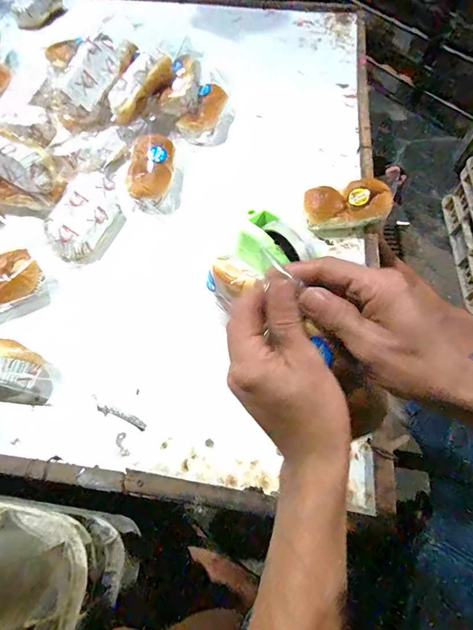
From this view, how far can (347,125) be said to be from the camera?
73.8 centimetres

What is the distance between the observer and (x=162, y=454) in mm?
411

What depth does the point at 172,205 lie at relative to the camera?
0.60 meters

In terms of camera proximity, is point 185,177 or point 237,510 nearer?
point 237,510

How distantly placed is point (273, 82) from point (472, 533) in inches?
35.55

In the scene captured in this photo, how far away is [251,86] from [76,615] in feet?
3.03

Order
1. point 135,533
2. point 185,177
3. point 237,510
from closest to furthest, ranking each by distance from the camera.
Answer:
1. point 237,510
2. point 135,533
3. point 185,177

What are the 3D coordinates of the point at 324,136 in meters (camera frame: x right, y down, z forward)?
(0.179, -0.365, 0.718)

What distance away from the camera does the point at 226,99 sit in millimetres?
748

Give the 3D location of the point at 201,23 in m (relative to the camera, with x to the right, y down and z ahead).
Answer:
(-0.102, -0.845, 1.018)

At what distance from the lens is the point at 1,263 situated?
1.609 feet

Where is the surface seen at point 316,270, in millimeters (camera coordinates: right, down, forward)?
(54, -30, 237)

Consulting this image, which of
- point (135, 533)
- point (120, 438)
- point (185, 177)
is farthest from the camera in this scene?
point (185, 177)

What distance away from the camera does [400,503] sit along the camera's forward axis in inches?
15.29

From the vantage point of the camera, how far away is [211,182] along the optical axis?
0.65 metres

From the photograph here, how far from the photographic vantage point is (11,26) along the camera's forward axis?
94.2 centimetres

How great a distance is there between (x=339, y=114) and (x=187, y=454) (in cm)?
74.9

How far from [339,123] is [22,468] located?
81.1 cm

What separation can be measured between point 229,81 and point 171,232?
1.403ft

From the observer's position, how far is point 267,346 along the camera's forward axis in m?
0.22

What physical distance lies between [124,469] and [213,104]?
68.6 cm

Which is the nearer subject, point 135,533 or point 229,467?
point 229,467

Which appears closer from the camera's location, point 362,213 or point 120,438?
point 120,438
